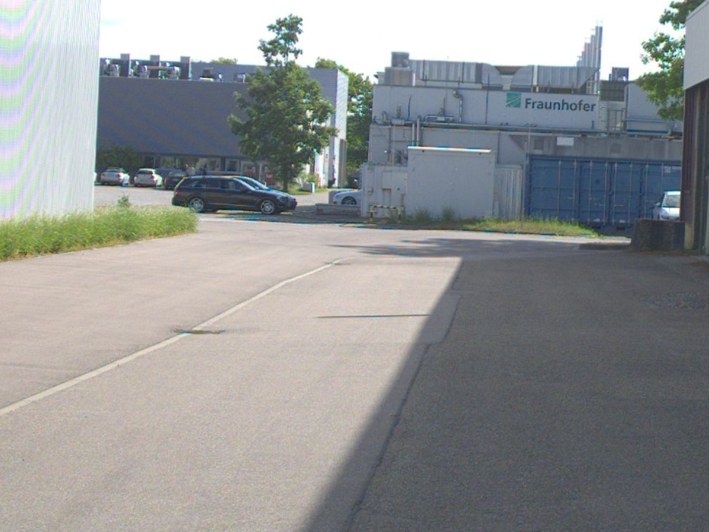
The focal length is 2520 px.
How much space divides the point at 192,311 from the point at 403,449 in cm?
1458

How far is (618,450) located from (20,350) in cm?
836

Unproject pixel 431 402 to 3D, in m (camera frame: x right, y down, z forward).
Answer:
(0.53, 0.93, 17.24)

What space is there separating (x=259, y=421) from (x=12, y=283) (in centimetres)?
1628

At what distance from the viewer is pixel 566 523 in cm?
1141

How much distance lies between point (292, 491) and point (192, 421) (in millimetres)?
3588

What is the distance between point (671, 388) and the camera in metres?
18.8

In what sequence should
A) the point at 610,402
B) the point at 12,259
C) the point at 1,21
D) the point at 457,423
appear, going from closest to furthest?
1. the point at 457,423
2. the point at 610,402
3. the point at 12,259
4. the point at 1,21

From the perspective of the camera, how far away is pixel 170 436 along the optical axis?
14.9 metres

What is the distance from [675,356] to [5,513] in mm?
11745

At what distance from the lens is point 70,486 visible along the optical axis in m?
12.6

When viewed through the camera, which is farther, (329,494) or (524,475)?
(524,475)

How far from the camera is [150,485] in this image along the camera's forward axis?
12634 millimetres

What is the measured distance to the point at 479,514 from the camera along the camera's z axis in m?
11.7

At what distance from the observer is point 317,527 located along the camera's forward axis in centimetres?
1124

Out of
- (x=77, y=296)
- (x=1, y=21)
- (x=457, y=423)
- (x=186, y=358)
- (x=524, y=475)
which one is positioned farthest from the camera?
(x=1, y=21)

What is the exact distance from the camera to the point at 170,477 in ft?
42.9

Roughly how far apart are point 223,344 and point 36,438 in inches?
359

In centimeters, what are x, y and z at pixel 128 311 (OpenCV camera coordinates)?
(-249, 50, 2782)

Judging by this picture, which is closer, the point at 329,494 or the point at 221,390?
the point at 329,494

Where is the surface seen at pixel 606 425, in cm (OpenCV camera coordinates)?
(159, 100, 1587)

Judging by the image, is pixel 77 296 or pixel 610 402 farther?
pixel 77 296

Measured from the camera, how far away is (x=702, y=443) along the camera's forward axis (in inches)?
587
